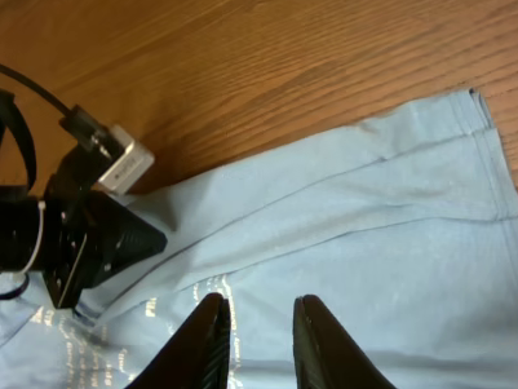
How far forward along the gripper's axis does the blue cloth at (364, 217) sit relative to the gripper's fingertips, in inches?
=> 8.5 in forward.
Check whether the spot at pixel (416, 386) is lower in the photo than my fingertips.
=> Yes.
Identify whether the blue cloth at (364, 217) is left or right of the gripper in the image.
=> right
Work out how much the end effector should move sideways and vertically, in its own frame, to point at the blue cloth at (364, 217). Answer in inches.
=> 3.3 in right and 4.3 in down.
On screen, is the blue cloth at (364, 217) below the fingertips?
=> No.
